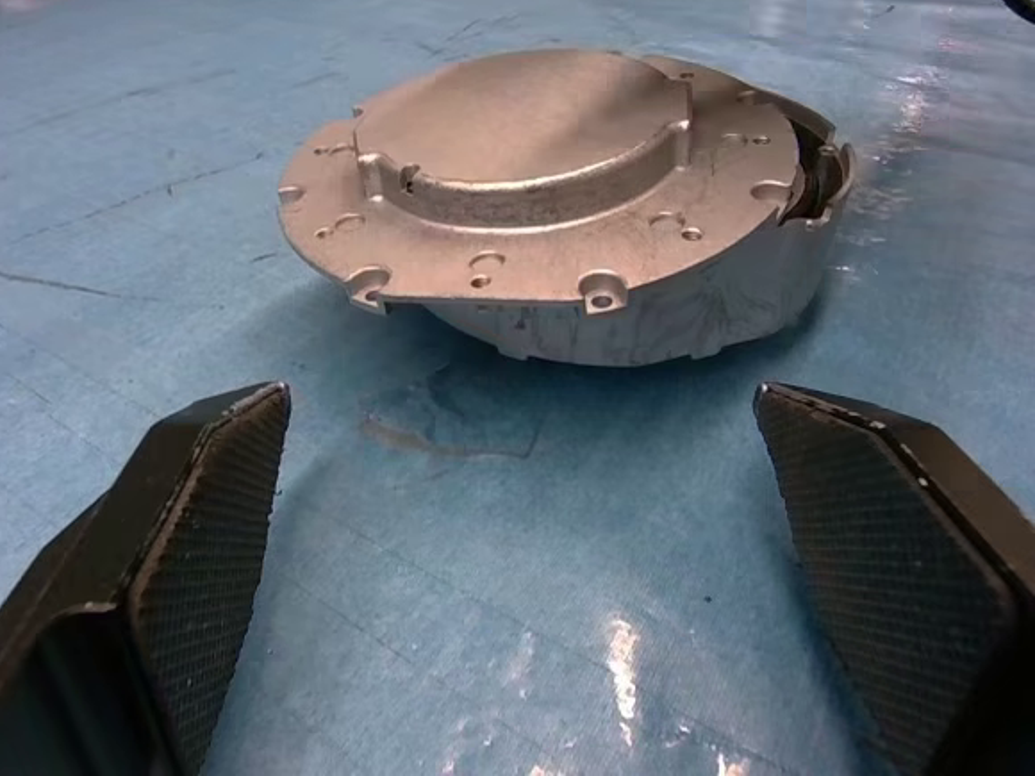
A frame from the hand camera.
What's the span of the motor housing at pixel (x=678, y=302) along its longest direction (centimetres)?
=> Roughly 10.2cm.
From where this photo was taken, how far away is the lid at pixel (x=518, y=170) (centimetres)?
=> Roughly 11.3cm.
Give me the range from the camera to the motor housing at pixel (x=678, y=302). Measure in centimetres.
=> Roughly 11.1cm.
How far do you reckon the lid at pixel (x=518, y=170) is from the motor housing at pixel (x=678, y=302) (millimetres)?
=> Roughly 33mm.
